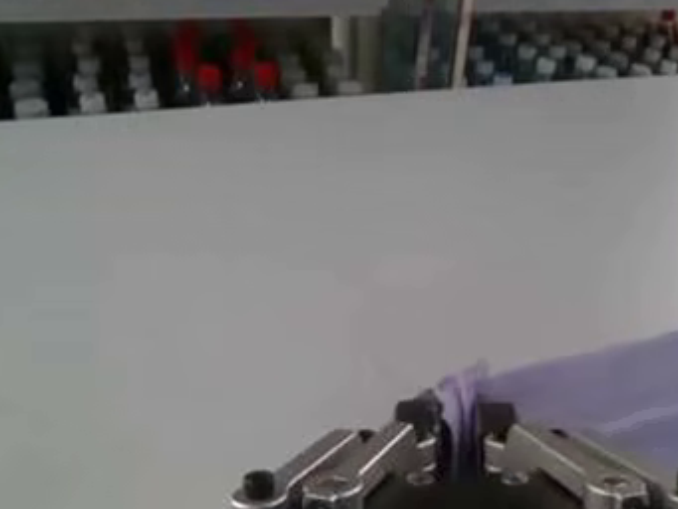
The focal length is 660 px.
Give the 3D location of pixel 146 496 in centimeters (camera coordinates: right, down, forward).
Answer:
(-5.6, 7.1, 19.9)

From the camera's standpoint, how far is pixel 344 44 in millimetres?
1077

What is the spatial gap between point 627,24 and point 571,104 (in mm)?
1016

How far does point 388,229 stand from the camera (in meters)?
0.314

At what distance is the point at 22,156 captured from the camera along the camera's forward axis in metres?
0.348

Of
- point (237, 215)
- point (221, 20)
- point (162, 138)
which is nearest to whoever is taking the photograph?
point (237, 215)

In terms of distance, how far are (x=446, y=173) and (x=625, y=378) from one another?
161mm

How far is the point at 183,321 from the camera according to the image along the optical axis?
25.8 centimetres

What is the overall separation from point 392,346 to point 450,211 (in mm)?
102

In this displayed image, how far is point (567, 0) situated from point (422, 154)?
0.757m

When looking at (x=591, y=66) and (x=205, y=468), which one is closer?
(x=205, y=468)

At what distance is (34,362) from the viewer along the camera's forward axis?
24.0 centimetres

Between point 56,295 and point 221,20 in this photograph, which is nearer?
point 56,295

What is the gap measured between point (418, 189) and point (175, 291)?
0.452ft

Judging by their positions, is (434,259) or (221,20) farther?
(221,20)

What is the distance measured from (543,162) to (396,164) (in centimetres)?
9.0

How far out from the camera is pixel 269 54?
1.059m

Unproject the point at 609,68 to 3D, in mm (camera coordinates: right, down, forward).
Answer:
(471, -324, 1086)

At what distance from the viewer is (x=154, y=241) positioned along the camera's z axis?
29.7 centimetres

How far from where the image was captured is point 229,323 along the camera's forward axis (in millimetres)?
258

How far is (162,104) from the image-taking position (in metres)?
0.934

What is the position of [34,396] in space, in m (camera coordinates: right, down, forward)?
(-0.099, 0.047, 0.228)

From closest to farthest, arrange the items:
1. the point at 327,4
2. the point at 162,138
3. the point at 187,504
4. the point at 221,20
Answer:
the point at 187,504 → the point at 162,138 → the point at 327,4 → the point at 221,20
